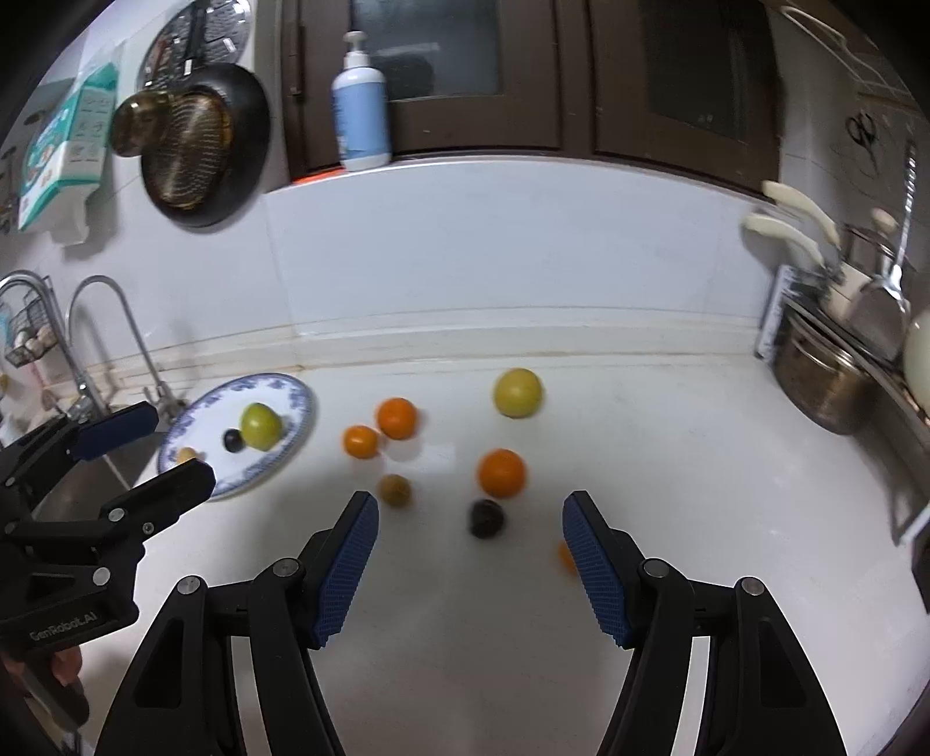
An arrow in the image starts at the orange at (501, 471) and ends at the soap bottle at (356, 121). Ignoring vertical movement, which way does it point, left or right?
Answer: left
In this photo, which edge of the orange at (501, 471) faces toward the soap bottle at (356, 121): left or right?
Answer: left
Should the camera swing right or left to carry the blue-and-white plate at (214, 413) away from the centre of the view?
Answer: right
